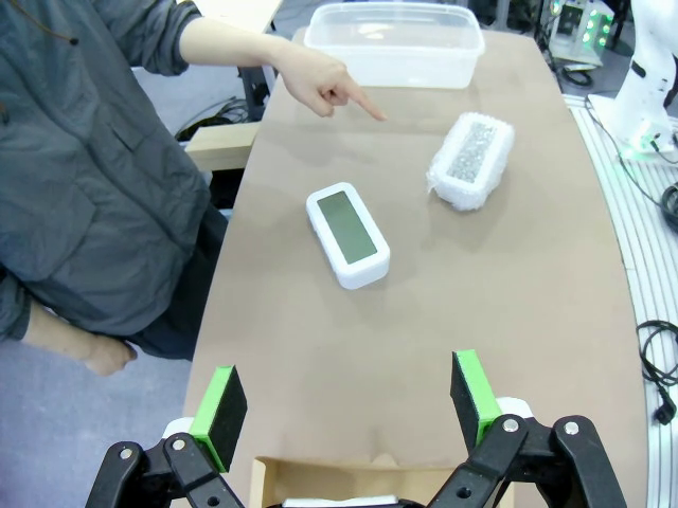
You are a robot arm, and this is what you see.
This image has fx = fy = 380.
- camera to point (567, 339) distance pls
- 16.9 in
- camera to point (620, 458) distance pls
- 13.5 in
- camera to point (12, 232) distance pls
- 13.8 in
- camera to point (81, 466) distance pls
- 47.1 in
